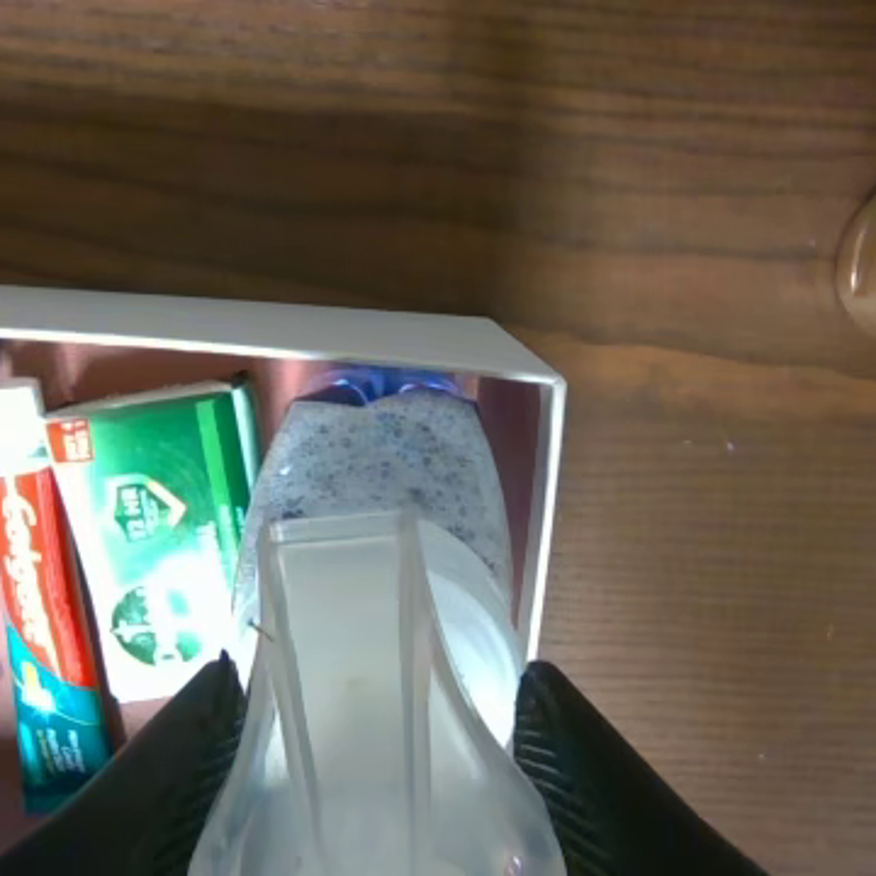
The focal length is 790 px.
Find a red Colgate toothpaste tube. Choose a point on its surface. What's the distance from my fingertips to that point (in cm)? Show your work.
Where the fingertips would meet: pixel (377, 724), depth: about 9.5 cm
Red Colgate toothpaste tube: pixel (64, 740), depth: about 24.7 cm
Forward = object depth - fingertip depth = 24.7 - 9.5 = 15.2 cm
Right of the fingertips: about -9.9 cm
Down from the fingertips: about 6.1 cm
Straight-line distance = sqrt(forward^2 + right^2 + down^2) = sqrt(15.2^2 + (-9.9)^2 + 6.1^2) = 19.1 cm
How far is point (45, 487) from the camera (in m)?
0.216
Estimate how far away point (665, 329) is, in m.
0.229
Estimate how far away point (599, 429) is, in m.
0.237
